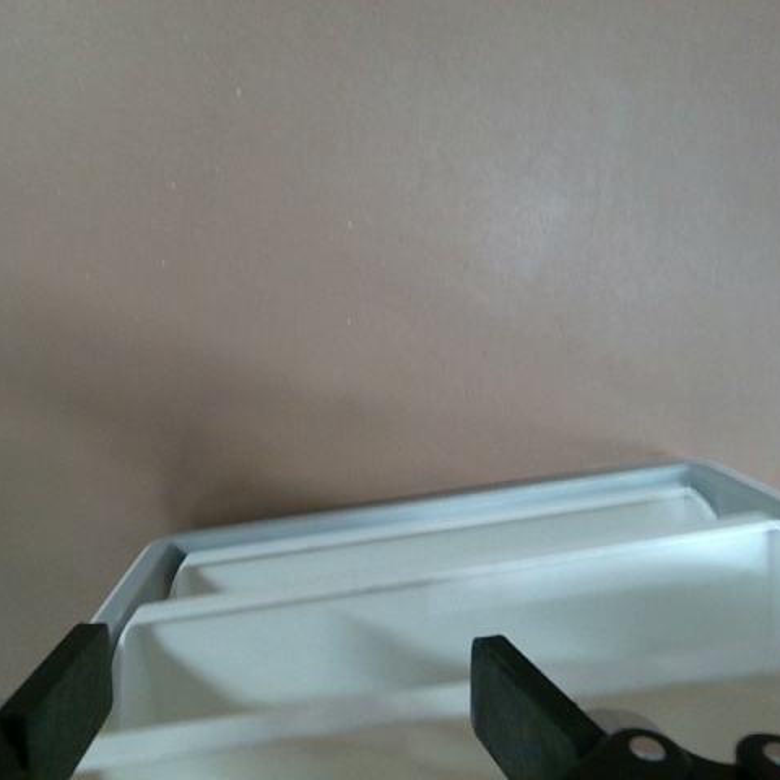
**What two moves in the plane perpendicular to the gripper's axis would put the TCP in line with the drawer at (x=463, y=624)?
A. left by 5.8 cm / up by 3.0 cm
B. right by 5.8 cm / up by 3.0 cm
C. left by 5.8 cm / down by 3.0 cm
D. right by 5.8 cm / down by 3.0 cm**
D.

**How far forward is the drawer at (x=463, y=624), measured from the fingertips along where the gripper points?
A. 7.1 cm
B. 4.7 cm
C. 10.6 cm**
A.

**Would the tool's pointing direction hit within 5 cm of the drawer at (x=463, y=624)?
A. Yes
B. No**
B.

